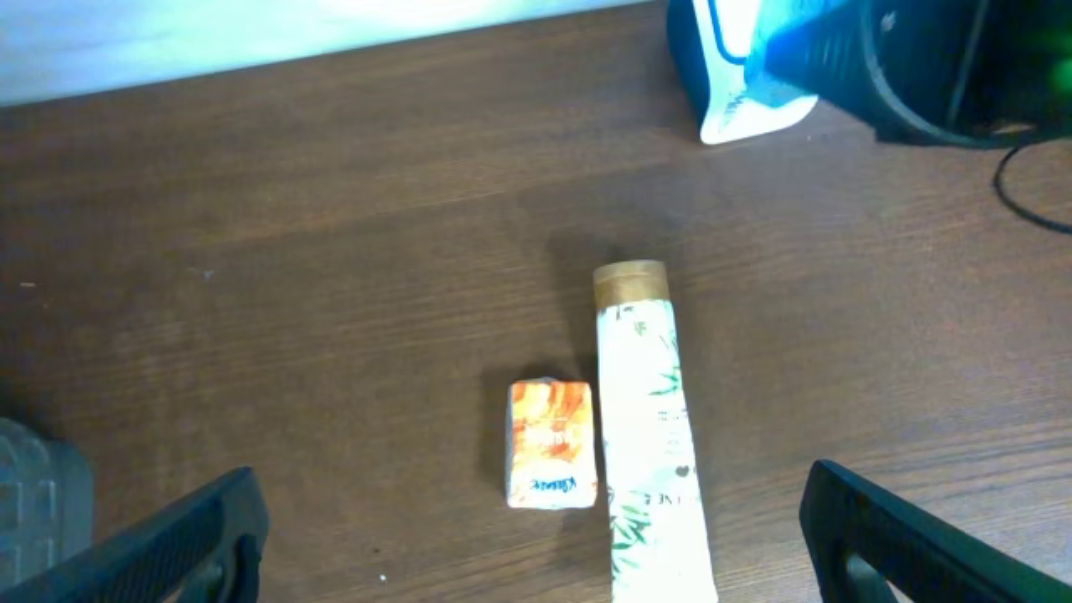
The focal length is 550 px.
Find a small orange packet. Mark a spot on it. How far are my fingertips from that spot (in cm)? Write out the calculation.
Where the fingertips would meet: pixel (532, 495), depth ≈ 9.5 cm
Small orange packet: pixel (553, 479), depth ≈ 33.3 cm
Forward = object depth - fingertip depth = 33.3 - 9.5 = 23.8 cm
Right of the fingertips ≈ 1.1 cm
Down from the fingertips ≈ 7.5 cm
Distance = sqrt(forward^2 + right^2 + down^2) = sqrt(23.8^2 + 1.1^2 + 7.5^2) = 25.0 cm
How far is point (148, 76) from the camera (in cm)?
42.6
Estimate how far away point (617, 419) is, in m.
0.333
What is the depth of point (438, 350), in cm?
37.7
